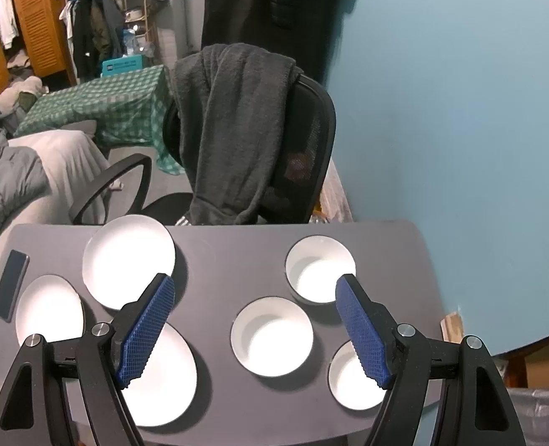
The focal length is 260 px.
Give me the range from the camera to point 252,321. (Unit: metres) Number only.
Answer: 0.333
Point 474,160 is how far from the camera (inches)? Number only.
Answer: 12.2
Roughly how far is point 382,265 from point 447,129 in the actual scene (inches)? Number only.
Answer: 10.6
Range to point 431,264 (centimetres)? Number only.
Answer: 44.0
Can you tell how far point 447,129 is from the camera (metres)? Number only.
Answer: 0.358
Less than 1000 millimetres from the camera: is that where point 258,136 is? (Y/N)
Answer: Y
